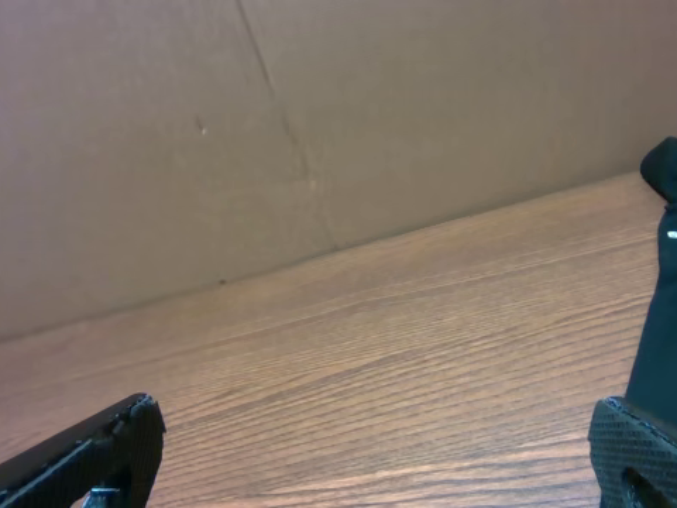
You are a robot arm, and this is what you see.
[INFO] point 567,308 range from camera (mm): 380
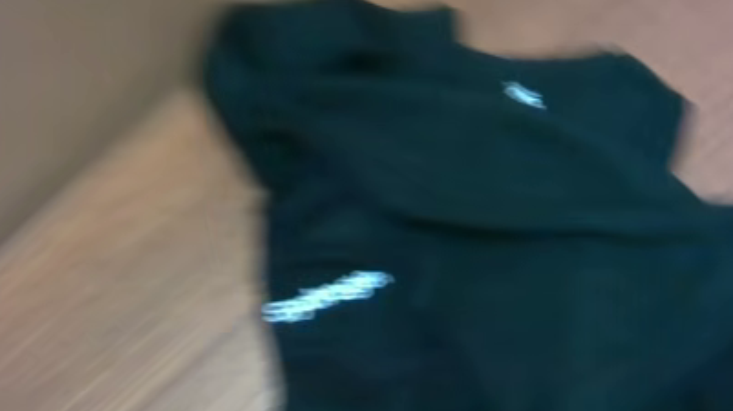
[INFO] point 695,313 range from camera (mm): 256
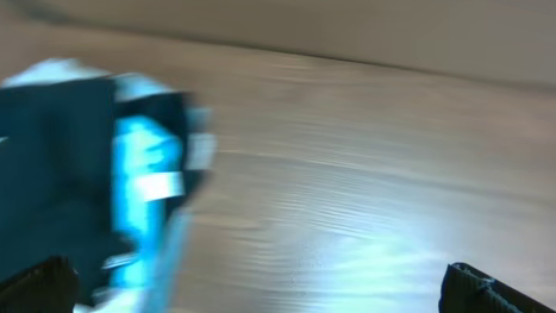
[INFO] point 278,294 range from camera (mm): 477
